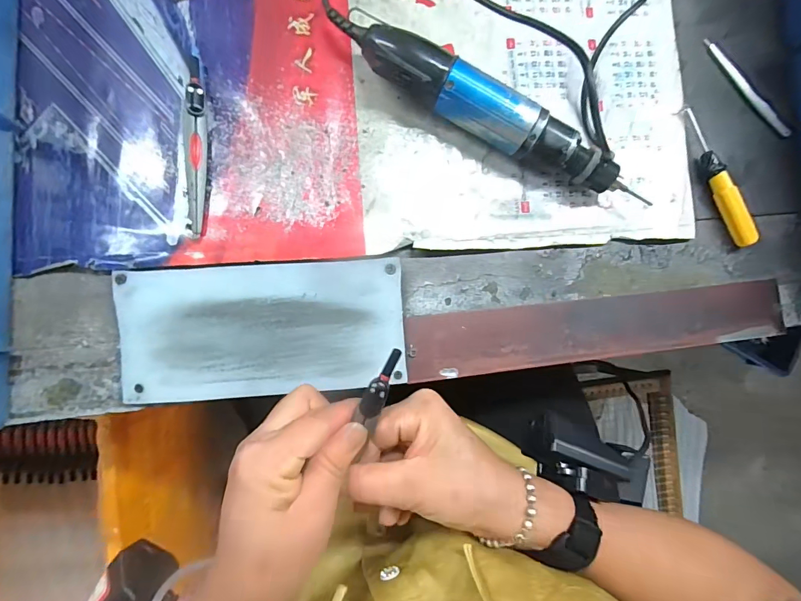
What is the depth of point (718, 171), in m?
0.325
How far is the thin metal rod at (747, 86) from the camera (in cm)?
34.7
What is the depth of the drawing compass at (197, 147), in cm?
29.0
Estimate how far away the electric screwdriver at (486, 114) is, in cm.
30.3
